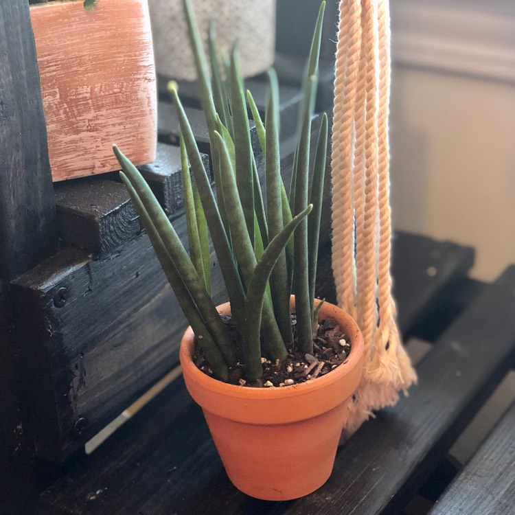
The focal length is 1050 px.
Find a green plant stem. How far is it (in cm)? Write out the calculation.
Pixel: (301, 230)
Edges: (301, 351), (312, 75)
Span in pixels = sqrt((312 - 301)^2 + (351 - 75)^2) = 276 px
Actual span ≈ 17.0 cm
Distance from the camera = focal length * actual span / span in pixels = 1050 * 17.0 / 276 = 64.7 cm
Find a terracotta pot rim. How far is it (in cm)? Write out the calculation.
Pixel: (274, 390)
Edges: (189, 375), (360, 358)
Span in pixels = sqrt((360 - 189)^2 + (375 - 358)^2) = 172 px
Actual span ≈ 10.5 cm
Distance from the camera = focal length * actual span / span in pixels = 1050 * 10.5 / 172 = 64.1 cm
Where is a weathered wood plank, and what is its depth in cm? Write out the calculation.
Pixel: (95, 213)
Edges: (55, 196), (137, 232)
Span in pixels = sqrt((137 - 55)^2 + (232 - 196)^2) = 90 px
Actual span ≈ 5.8 cm
Distance from the camera = focal length * actual span / span in pixels = 1050 * 5.8 / 90 = 67.7 cm
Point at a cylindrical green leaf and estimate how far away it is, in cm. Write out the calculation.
Pixel: (179, 259)
Edges: (115, 146), (235, 362)
Span in pixels = sqrt((235 - 115)^2 + (362 - 146)^2) = 247 px
Actual span ≈ 14.6 cm
Distance from the camera = focal length * actual span / span in pixels = 1050 * 14.6 / 247 = 62.1 cm
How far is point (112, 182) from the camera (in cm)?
70.6
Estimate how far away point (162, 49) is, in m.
0.85
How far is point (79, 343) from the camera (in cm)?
68.8
